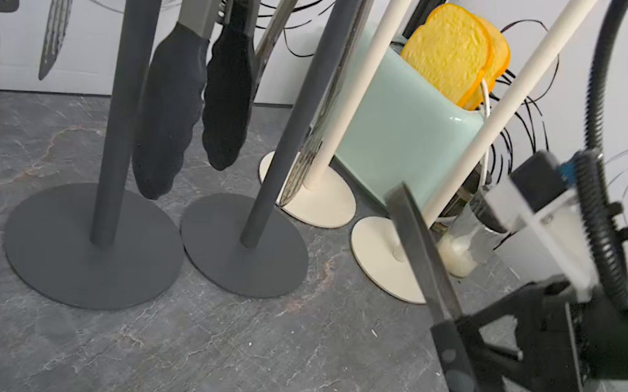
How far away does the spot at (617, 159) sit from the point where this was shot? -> approximately 62.0 cm
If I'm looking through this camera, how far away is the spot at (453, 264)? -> approximately 59.9 cm
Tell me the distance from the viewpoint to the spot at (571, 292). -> approximately 25.5 cm
